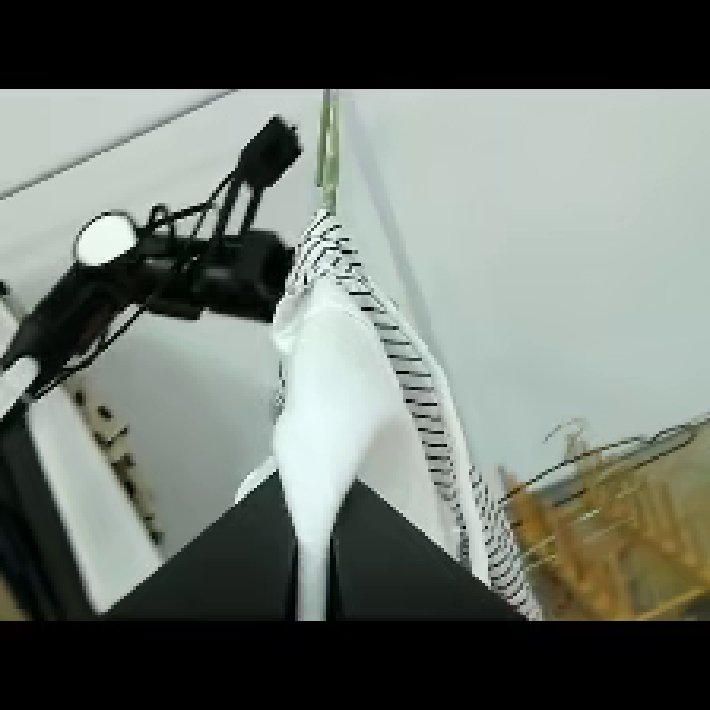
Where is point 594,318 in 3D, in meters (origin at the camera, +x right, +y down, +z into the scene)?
(0.443, -0.116, 1.125)

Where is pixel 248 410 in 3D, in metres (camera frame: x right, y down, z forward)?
(-0.096, 0.027, 1.182)

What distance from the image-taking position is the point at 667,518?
3.030ft

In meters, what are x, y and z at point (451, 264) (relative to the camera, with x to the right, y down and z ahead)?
(0.214, -0.193, 1.085)

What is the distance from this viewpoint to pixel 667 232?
1.09 metres

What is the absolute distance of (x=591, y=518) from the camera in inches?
40.50

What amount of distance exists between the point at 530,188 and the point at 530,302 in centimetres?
16.9

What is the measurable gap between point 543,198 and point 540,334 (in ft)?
0.67

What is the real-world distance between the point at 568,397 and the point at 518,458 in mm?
125

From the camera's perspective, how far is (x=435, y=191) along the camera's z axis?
3.447 ft

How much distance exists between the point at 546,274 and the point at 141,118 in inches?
24.52

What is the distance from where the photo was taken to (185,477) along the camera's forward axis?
47.61 inches

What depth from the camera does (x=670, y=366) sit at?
3.791 ft

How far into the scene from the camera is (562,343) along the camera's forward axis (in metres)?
1.13

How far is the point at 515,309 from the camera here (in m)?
1.11

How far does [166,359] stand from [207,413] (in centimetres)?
10.9

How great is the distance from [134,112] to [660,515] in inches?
33.66

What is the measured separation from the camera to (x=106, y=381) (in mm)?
1163
